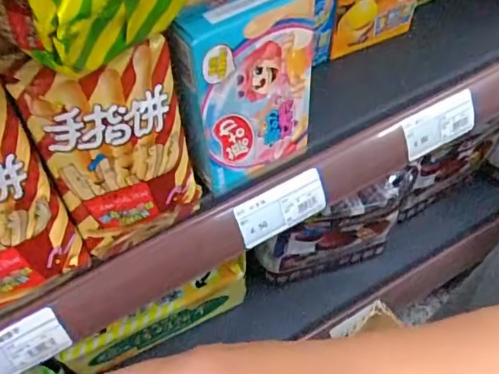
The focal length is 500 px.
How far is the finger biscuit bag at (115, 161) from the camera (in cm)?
30.7
